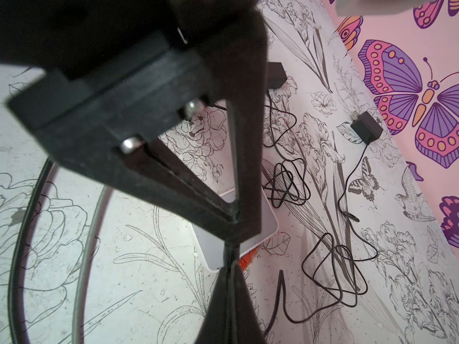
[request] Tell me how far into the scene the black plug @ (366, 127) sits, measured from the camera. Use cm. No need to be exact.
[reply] 38 centimeters
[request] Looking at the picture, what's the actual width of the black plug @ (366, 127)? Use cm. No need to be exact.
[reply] 5 centimeters
